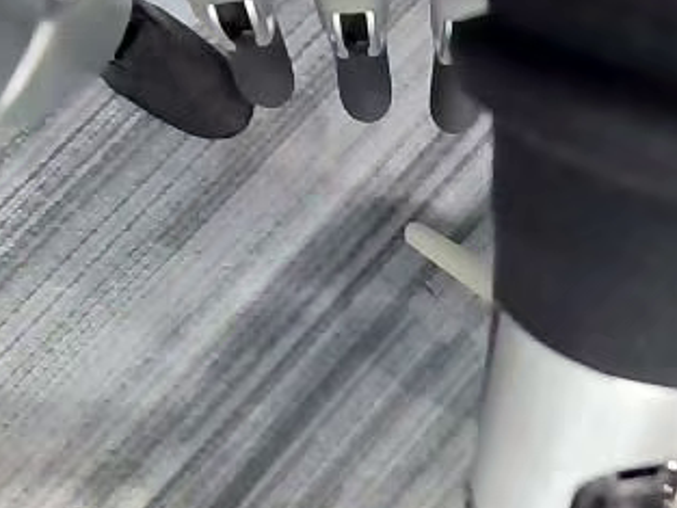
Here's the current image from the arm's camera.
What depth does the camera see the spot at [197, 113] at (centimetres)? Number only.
50.0

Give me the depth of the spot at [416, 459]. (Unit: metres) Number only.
0.690

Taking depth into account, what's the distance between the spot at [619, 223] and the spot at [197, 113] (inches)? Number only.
18.3

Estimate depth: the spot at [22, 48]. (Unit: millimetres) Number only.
194

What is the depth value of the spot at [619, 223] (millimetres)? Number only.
64

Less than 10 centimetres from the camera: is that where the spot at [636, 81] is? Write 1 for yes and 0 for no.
1

